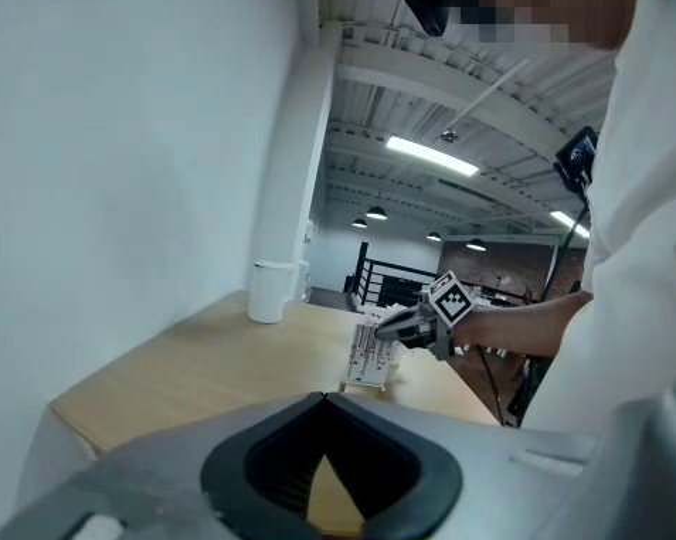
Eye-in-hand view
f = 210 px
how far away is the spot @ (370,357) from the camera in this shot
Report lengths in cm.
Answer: About 44.9 cm from the camera.
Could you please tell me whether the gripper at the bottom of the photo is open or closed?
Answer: Its fingertips appear to be touching, so the gripper looks closed, with a gap visible behind the tips.
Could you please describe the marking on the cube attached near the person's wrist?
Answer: A black-and-white square fiducial pattern
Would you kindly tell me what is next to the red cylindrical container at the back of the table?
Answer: The cylindrical container at the back of the table is actually white, not red, and it stands beside the white wall and pillar.
